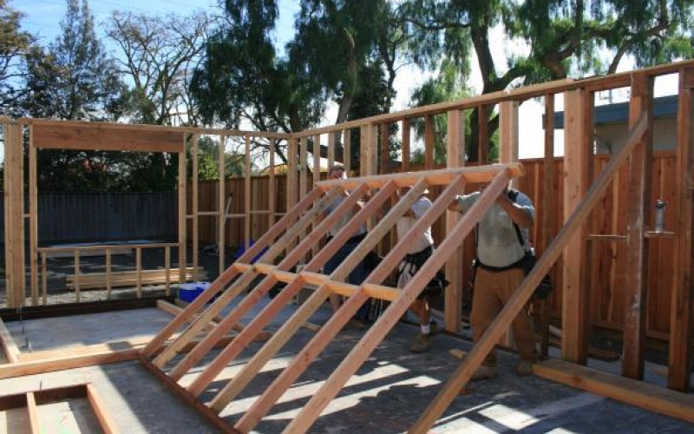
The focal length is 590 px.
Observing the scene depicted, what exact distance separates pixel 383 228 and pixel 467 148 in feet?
38.0

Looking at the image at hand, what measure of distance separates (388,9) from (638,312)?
43.5ft

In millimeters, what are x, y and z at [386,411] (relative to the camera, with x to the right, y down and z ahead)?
(265, 1308, 3953)

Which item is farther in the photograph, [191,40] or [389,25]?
[191,40]

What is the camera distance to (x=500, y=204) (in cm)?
396

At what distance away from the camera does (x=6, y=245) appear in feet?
24.4

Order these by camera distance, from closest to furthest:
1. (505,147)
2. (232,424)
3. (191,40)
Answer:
(232,424), (505,147), (191,40)

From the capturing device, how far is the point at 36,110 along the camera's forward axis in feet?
71.5

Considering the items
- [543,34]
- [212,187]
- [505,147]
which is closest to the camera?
[505,147]

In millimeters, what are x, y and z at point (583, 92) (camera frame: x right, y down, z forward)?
(1964, -1034, 4891)

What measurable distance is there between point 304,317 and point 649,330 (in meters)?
4.14

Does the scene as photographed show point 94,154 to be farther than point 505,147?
Yes

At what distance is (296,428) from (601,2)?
49.0ft

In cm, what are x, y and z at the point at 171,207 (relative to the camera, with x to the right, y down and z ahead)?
(-571, -32, 1914)

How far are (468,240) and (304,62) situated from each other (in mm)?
9195

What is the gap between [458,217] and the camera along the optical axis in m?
6.02

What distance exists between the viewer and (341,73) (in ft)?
50.4

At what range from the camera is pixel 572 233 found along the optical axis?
3.96 metres

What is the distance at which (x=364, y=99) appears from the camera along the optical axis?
17516 millimetres

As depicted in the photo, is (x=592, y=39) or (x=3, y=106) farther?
(x=3, y=106)

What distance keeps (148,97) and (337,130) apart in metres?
20.0

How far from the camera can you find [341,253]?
6.68 meters

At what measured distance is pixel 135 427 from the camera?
370cm
